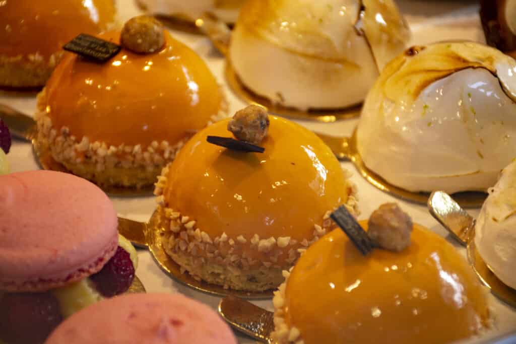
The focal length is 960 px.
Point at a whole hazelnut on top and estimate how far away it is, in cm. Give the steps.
Pixel: (390, 227)
Endpoints: (380, 206), (402, 250)
Size in pixels = √((402 - 380)² + (250 - 206)²) = 49 px
Real size ≈ 1.7 cm
Distance from the camera = focal length × real size / size in pixels = 960 × 1.7 / 49 = 33.3 cm
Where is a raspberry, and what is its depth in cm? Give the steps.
Pixel: (115, 275)
Endpoints: (102, 295), (128, 253)
Size in pixels = √((128 - 102)² + (295 - 253)²) = 49 px
Real size ≈ 1.8 cm
Distance from the camera = focal length × real size / size in pixels = 960 × 1.8 / 49 = 35.3 cm
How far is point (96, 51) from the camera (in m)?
0.466
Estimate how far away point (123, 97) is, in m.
0.458
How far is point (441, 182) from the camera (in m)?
0.472
